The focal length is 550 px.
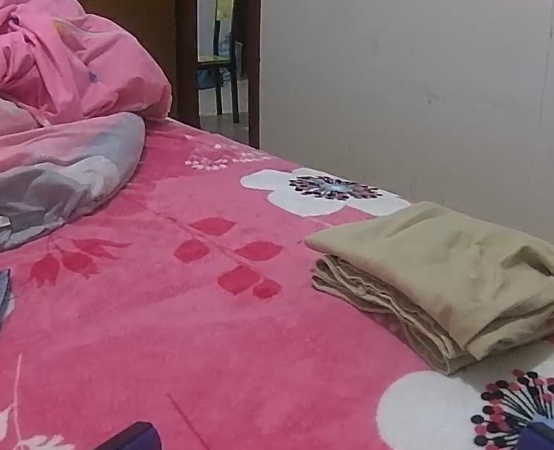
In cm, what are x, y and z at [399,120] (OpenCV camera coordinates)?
(37.1, -33.1, 165.4)

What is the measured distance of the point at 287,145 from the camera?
2156 mm

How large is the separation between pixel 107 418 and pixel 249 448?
0.12 meters

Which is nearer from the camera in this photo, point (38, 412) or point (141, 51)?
point (38, 412)

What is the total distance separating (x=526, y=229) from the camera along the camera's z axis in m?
1.35

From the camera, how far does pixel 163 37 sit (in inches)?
106.81

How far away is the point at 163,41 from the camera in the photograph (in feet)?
8.96

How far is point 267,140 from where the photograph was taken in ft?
7.42

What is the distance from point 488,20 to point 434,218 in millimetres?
957

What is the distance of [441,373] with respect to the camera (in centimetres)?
41.3

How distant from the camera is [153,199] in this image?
79.1cm

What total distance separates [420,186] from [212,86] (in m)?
2.33

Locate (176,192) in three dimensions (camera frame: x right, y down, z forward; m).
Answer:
(-0.152, -0.051, 0.817)

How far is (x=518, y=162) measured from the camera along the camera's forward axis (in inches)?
52.57

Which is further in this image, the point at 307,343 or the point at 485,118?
the point at 485,118

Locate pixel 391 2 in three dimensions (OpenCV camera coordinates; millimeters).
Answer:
(332, -692, 1562)

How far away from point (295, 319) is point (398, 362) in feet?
0.37

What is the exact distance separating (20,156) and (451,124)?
1150 mm

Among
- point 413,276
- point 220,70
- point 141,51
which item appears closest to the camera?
point 413,276

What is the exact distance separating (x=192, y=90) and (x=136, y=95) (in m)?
2.05

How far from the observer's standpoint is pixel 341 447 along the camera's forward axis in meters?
0.34

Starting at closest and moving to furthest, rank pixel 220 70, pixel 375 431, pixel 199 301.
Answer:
pixel 375 431, pixel 199 301, pixel 220 70

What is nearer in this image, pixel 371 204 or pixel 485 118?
pixel 371 204
